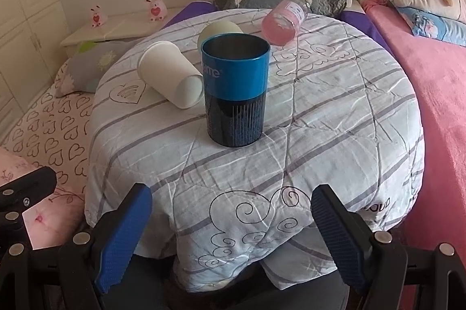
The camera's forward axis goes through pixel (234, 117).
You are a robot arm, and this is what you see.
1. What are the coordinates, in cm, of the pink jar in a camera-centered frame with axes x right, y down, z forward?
9.2, -17.9, 42.7
